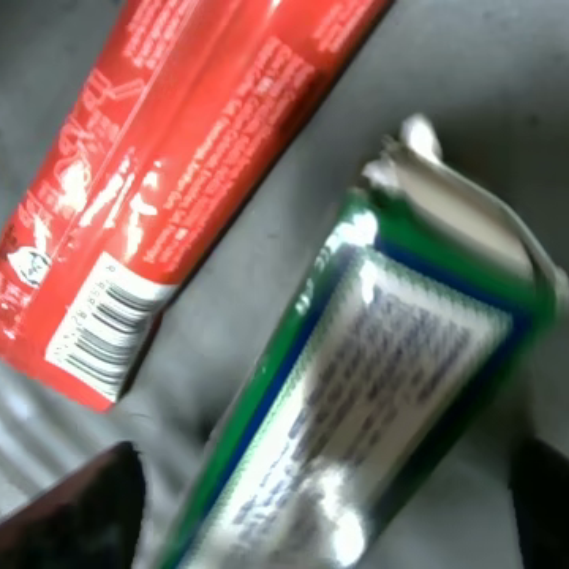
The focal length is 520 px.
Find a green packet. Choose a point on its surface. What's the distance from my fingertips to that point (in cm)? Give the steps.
Where the fingertips would meet: pixel (326, 467), depth ≈ 9.5 cm
Green packet: pixel (433, 293), depth ≈ 6.0 cm
Ahead = object depth − fingertip depth = 6.0 − 9.5 = -3.5 cm
Right of the fingertips ≈ 1.3 cm
Down from the fingertips ≈ -3.3 cm
Straight-line distance = √(ahead² + right² + down²) = √((-3.5)² + 1.3² + (-3.3)²) = 5.0 cm
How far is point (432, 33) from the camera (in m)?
0.073
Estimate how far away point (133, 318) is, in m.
0.090
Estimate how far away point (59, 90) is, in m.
0.084
